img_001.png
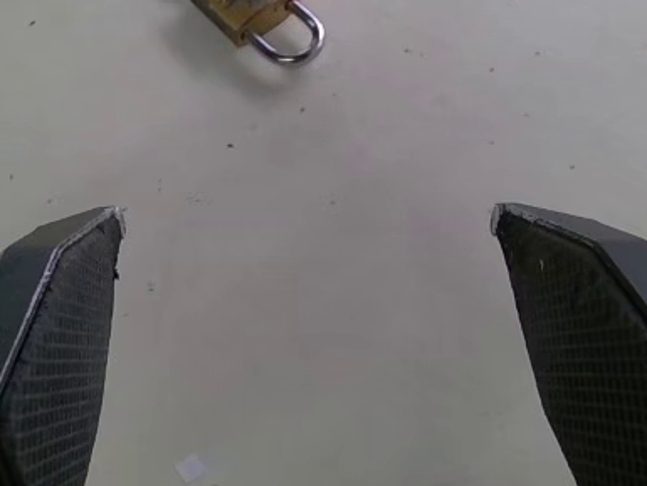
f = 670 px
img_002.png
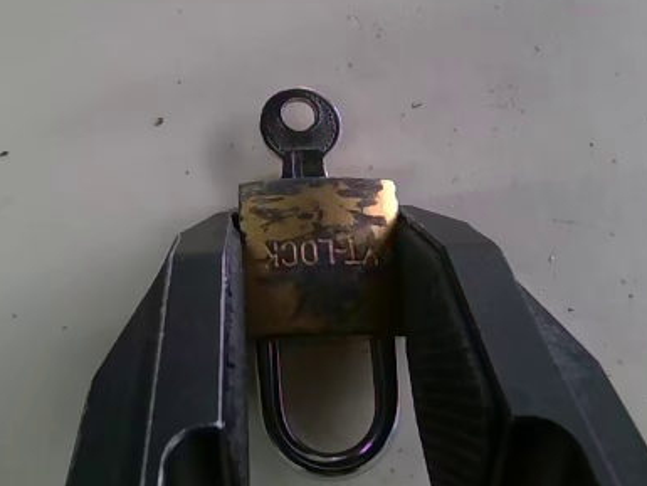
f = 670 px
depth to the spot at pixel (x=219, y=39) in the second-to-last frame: 17 cm.
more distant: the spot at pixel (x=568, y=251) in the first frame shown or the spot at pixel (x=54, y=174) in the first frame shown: The spot at pixel (x=54, y=174) in the first frame shown.
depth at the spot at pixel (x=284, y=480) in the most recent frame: 10 cm.
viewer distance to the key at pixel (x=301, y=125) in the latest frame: 11 cm.
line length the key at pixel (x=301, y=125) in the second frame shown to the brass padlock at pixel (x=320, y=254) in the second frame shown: 3 cm.
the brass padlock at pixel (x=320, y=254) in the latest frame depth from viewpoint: 9 cm.
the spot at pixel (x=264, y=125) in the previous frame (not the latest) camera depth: 16 cm.
